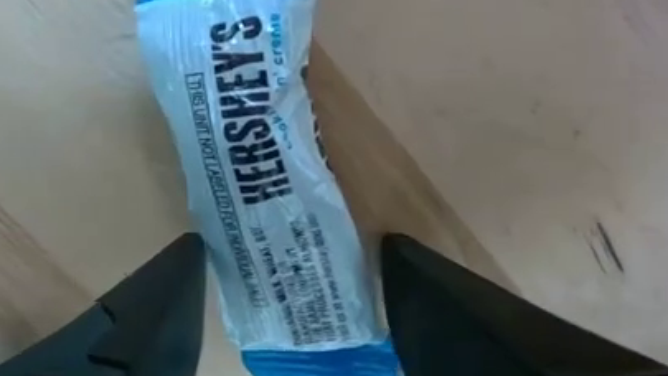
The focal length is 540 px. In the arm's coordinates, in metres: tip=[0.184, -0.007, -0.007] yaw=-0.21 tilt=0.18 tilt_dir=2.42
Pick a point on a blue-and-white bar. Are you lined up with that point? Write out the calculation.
Blue-and-white bar: at (263, 150)
Spot straight below the gripper: (308, 264)
Offset right in the image ≈ -0.008 m
Offset up in the image ≈ 0.026 m
Image right, in the arm's axes = (cos(yaw), sin(yaw)) = (cos(-0.21), sin(-0.21)) = (0.978, -0.208)
Image up, in the arm's axes = (-sin(yaw), cos(yaw)) = (0.208, 0.978)
Move = offset right * image right + offset up * image up = -0.008 * (0.978, -0.208) + 0.026 * (0.208, 0.978) = (-0.002, 0.027) m
Target = tip + move = (0.184, -0.007) + (-0.002, 0.027) = (0.182, 0.020) m
Length of the move = sqrt((-0.002)^2 + 0.027^2) = 0.027 m
Lined up (within 0.02 m)? 0.027 >= 0.02, so no
